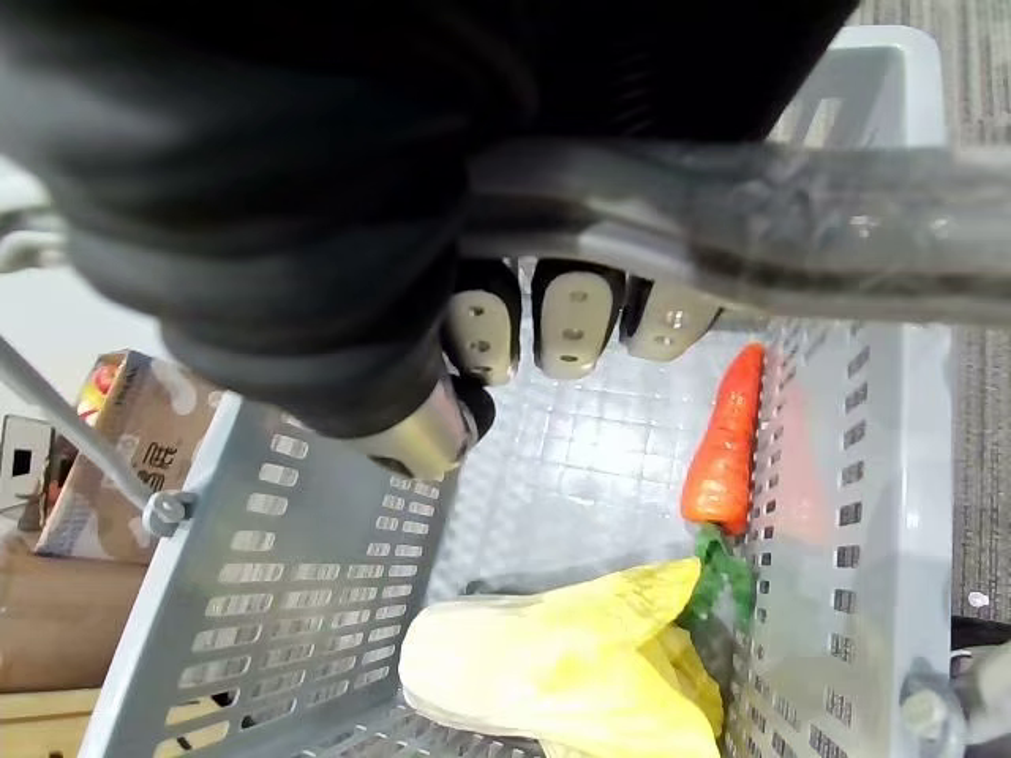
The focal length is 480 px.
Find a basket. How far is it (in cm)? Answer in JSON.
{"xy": [278, 600], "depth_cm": 24.5}
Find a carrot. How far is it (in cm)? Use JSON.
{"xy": [717, 482], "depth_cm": 29.4}
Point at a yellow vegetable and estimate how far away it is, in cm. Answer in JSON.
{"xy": [591, 656], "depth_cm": 24.4}
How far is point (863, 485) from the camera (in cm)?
13.9
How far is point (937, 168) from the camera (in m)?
0.050
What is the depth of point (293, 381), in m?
0.065
